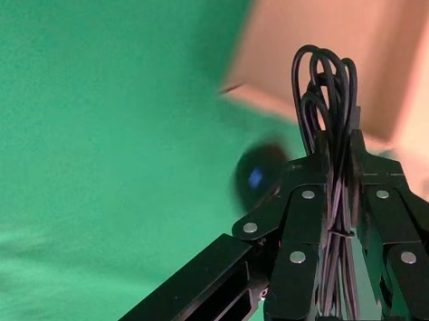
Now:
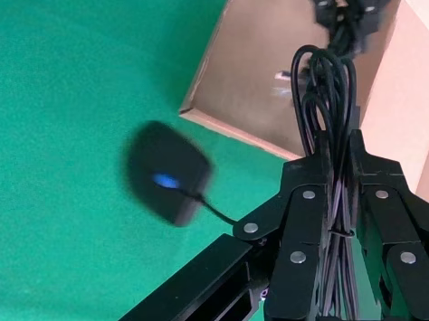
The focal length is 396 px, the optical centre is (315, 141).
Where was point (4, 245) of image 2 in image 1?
[56, 203]
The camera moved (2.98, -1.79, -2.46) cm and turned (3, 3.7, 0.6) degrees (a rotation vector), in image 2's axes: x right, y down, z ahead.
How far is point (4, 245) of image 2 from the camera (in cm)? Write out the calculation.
Same point in image 1: (56, 203)
Lens distortion: too large to triangulate
Depth ≈ 33.6 cm
